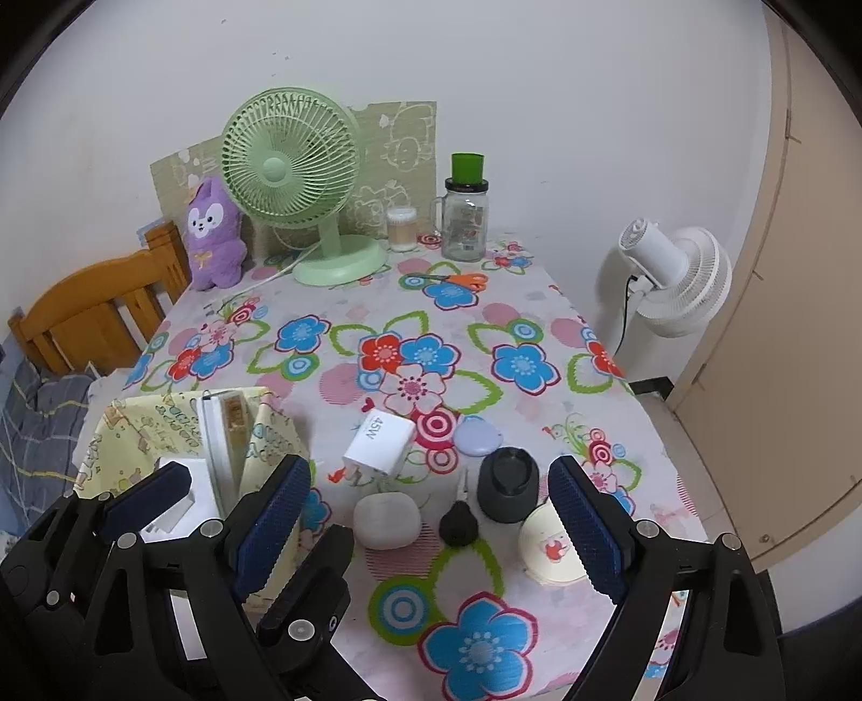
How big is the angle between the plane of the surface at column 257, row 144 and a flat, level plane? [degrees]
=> 80
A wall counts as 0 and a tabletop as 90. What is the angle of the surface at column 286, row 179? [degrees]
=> 11
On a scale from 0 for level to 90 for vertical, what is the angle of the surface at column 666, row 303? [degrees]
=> 65
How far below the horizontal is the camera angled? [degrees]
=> 42
